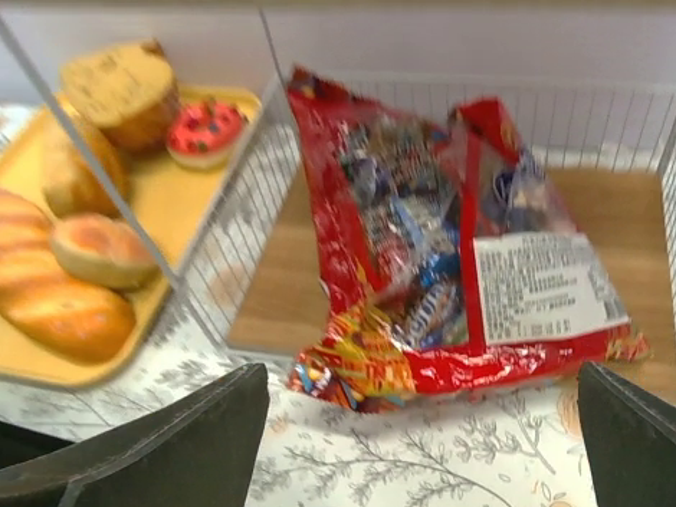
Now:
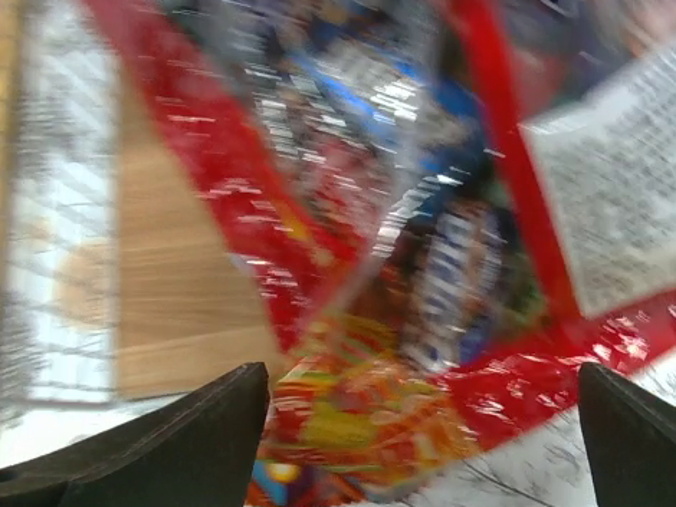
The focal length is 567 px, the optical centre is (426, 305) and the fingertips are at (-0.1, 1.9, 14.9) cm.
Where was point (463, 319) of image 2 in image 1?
[427, 331]
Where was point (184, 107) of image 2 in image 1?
[332, 203]
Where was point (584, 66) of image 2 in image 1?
[506, 227]
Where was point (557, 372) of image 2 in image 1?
[467, 364]
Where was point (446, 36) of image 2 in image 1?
[455, 201]
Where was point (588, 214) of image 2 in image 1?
[495, 287]
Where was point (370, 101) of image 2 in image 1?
[417, 222]
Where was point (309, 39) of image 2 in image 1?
[400, 191]
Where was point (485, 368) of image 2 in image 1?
[432, 352]
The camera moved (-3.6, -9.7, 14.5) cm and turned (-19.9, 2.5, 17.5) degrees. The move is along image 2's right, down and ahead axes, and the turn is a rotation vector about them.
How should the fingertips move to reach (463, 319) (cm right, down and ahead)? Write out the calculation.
Match in image 1: (427, 331)
Lens distortion: small
Without the rotation = (427, 331) rotated by (19.9, -2.5, -17.5) degrees = (379, 134)
Disparity in y = 134 − 319 = -185 px
Pixels from centre = 134 − 305 = -171 px
Depth = (focal length × move down − pixels from centre × move ahead) ÷ disparity = (567 × (-9.7) − (-171) × 14.5) ÷ (-185) = (-5499.9 − (-2479.5)) ÷ (-185) = -3020.4 ÷ (-185) = 16.3 cm
Right of the camera = (x − centre x) × depth ÷ focal length = (463 − 426) × 16.3 ÷ 567 = 1.1 cm
Down from the camera = (y − centre y) × depth ÷ focal length = (319 − 305) × 16.3 ÷ 567 = 0.4 cm
From the fingertips = (right, down, depth) − fingertips = (1.1, 0.4, 16.3) − (-0.1, 1.9, 14.9) = (1.2, -1.5, 1.4) cm
Between the fingers? no
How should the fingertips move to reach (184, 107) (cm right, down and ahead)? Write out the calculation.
Match in image 1: (332, 203)
Lens distortion: small
Without the rotation = (332, 203) rotated by (19.9, -2.5, -17.5) degrees = (230, 22)
Disparity in y = 22 − 107 = -85 px
Pixels from centre = 22 − 305 = -283 px
Depth = (focal length × move down − pixels from centre × move ahead) ÷ disparity = (567 × (-9.7) − (-283) × 14.5) ÷ (-85) = (-5499.9 − (-4103.5)) ÷ (-85) = -1396.4 ÷ (-85) = 16.4 cm
Right of the camera = (x − centre x) × depth ÷ focal length = (184 − 426) × 16.4 ÷ 567 = -7.0 cm
Down from the camera = (y − centre y) × depth ÷ focal length = (107 − 305) × 16.4 ÷ 567 = -5.7 cm
From the fingertips = (right, down, depth) − fingertips = (-7.0, -5.7, 16.4) − (-0.1, 1.9, 14.9) = (-6.9, -7.6, 1.5) cm
Between the fingers? no
